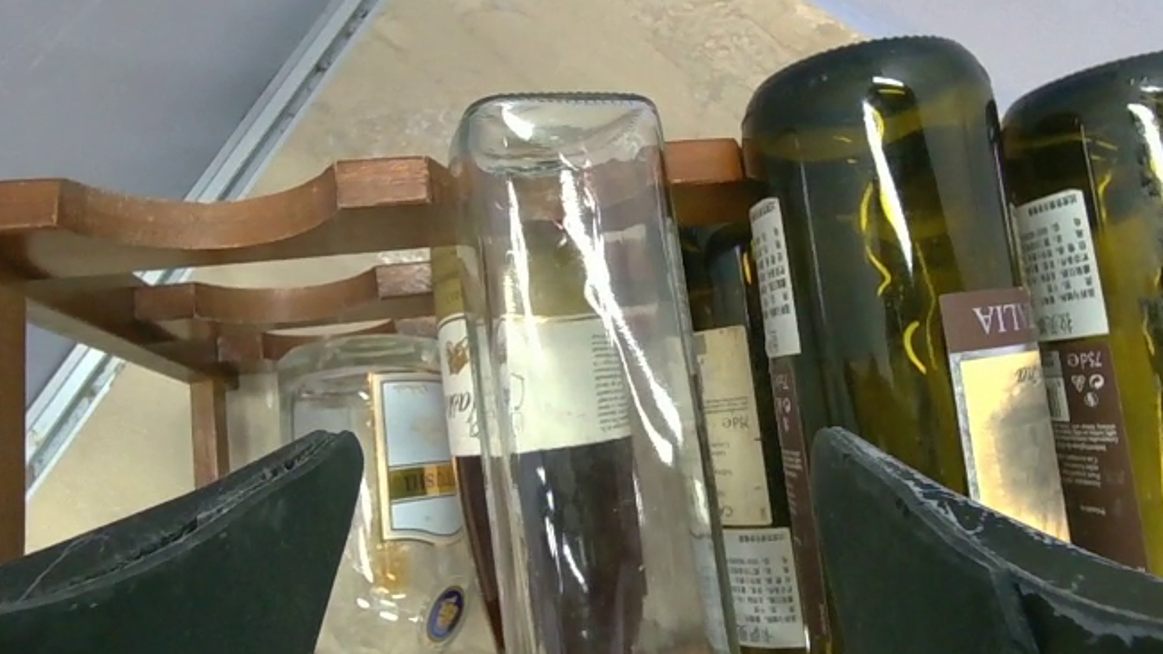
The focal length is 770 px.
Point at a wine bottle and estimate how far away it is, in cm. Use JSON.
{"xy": [898, 325], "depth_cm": 19.7}
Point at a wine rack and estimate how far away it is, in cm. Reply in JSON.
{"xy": [27, 249], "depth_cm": 20.8}
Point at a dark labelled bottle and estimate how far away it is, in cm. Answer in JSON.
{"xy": [714, 246], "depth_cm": 31.2}
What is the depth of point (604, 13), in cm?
54.3
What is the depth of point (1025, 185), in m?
0.25
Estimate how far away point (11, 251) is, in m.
0.21
